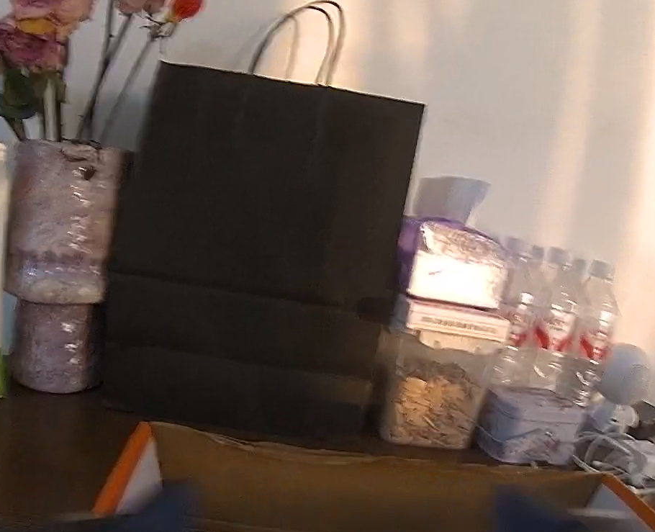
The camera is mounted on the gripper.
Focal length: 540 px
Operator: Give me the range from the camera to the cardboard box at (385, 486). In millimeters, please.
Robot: It's about 318 millimetres away.
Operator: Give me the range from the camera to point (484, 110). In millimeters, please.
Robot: It's about 605 millimetres away.
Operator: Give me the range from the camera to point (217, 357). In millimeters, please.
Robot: It's about 484 millimetres away.
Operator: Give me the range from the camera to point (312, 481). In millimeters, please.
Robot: It's about 313 millimetres away.
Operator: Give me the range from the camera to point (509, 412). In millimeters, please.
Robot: It's about 509 millimetres away.
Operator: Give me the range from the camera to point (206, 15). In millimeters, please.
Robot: It's about 553 millimetres away.
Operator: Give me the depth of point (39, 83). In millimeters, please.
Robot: 420 millimetres, roughly.
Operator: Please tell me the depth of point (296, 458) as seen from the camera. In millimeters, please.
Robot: I'd say 310 millimetres.
